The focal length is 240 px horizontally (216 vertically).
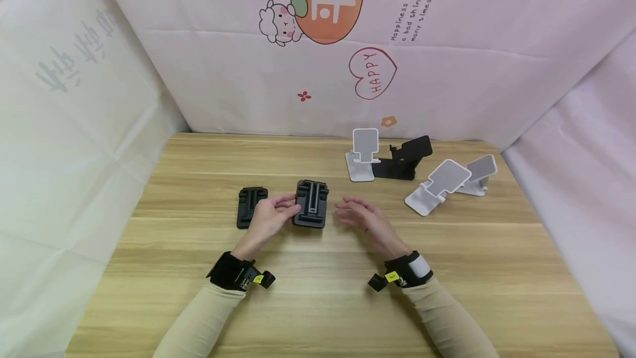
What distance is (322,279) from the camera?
1.596ft

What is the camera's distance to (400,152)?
621 millimetres

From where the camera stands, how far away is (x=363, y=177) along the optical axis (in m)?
0.646

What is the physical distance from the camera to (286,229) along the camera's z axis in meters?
0.566

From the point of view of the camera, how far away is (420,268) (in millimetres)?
419

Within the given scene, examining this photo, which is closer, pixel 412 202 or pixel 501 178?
pixel 412 202

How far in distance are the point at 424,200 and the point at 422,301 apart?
0.942 ft

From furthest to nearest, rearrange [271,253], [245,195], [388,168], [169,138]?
[169,138] > [388,168] > [245,195] > [271,253]

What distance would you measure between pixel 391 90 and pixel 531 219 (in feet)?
1.649

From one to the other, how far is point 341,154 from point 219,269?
45.9 cm

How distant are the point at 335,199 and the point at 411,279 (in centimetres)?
25.8

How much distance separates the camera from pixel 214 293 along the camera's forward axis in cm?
36.9

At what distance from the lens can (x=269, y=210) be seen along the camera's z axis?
0.449m

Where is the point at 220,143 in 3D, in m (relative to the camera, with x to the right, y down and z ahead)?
(-0.277, -0.118, 0.713)

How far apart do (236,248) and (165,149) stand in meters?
0.473

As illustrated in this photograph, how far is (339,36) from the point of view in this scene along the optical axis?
48.5cm

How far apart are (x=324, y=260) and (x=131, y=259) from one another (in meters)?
0.409

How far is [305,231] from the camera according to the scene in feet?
1.847

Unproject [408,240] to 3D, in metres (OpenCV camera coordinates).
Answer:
(0.224, 0.161, 0.549)

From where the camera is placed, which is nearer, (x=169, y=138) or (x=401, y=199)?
(x=401, y=199)

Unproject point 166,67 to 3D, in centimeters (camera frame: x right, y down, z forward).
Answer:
(-34.6, -29.4, 56.4)

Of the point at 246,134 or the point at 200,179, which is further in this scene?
the point at 246,134

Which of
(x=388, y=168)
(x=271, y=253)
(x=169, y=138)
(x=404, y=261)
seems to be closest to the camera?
(x=404, y=261)
